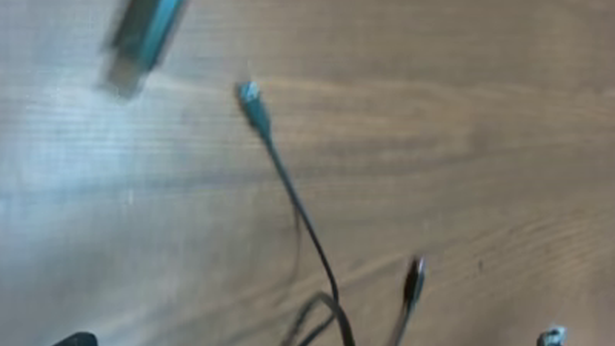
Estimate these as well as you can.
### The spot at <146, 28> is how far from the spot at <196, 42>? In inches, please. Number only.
1.4

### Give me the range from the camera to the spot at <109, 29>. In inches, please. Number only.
13.5

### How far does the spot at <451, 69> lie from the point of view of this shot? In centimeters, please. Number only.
52.7

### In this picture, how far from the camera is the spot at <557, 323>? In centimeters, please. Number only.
62.4

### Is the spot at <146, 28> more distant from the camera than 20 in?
nope

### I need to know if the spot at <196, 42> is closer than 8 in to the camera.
nope

